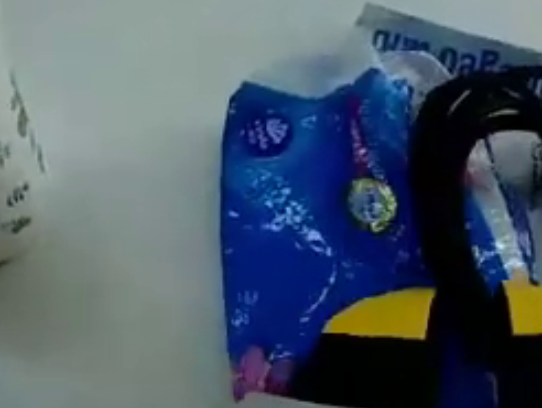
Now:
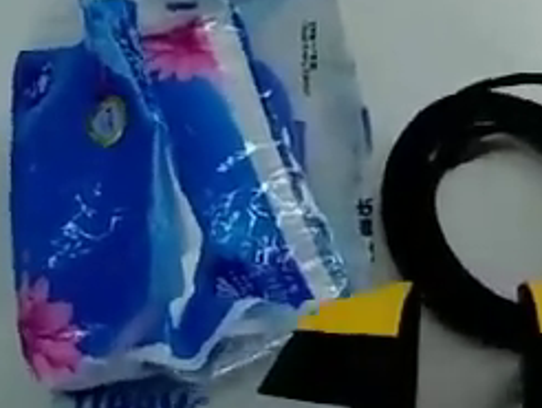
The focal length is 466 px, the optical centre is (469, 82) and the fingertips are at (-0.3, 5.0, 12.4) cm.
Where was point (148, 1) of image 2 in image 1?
[423, 88]
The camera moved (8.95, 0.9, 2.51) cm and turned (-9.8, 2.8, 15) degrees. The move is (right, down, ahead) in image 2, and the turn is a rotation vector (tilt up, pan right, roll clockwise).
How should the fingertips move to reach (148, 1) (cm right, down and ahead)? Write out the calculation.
Same point in image 1: (423, 88)
Lens distortion: too large to triangulate
Estimated depth ≈ 15.9 cm
Right of the camera ≈ -13.4 cm
Down from the camera ≈ -3.4 cm
Offset = (right, down, depth) - fingertips = (-13.4, -3.4, 15.9) - (-0.3, 5.0, 12.4) = (-13.1, -8.4, 3.5) cm
Between the fingers? no
